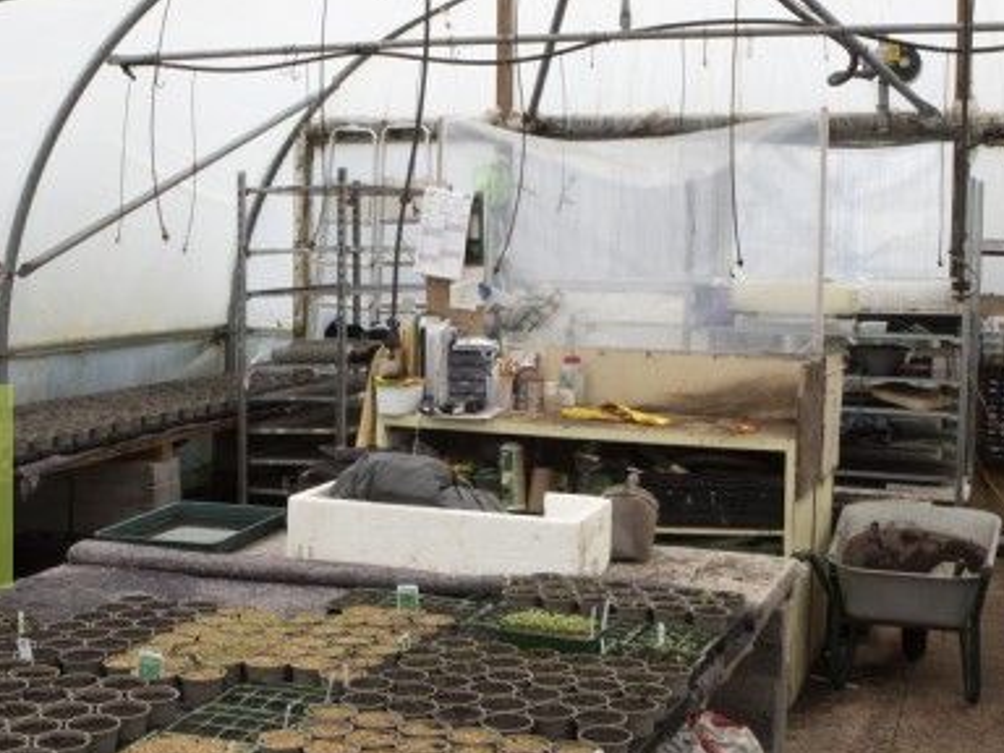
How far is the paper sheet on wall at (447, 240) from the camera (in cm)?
556.6
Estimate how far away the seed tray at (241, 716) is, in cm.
267.5
